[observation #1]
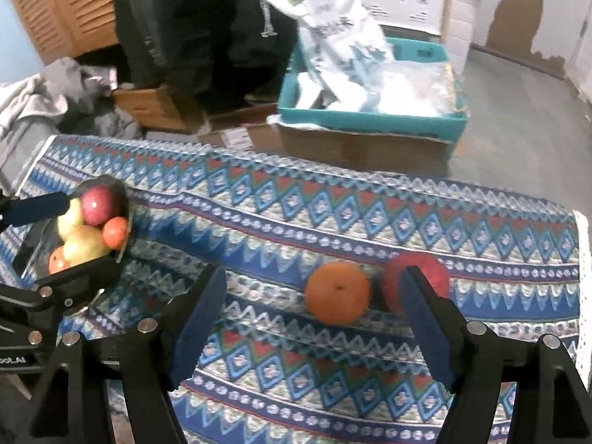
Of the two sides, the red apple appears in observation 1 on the left.
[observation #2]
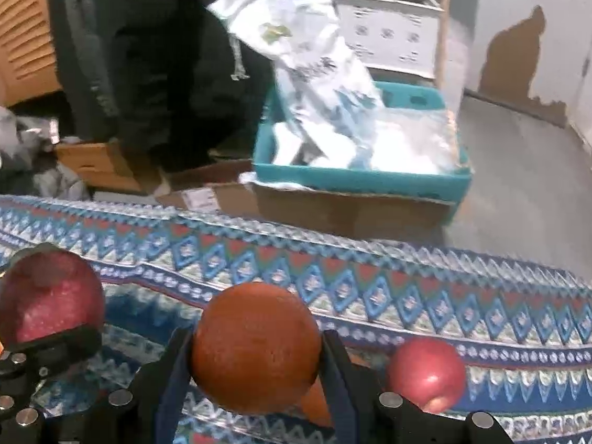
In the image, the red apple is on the right.
